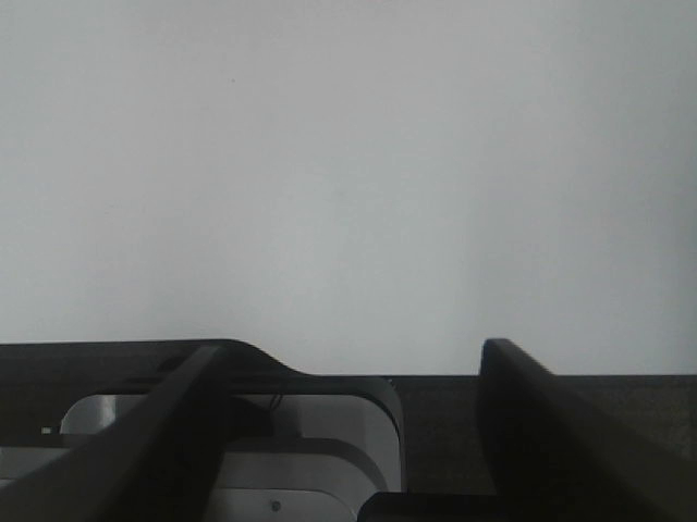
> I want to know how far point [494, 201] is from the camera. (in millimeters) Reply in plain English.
324 millimeters or so.
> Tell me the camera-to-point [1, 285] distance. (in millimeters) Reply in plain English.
380 millimeters, roughly.
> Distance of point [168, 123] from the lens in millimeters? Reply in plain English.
356 millimeters or so.
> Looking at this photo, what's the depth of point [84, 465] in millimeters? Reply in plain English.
About 73 millimeters.
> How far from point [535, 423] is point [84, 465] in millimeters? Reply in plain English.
Close to 68 millimeters.
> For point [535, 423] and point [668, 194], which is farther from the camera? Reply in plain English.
Point [668, 194] is deeper.
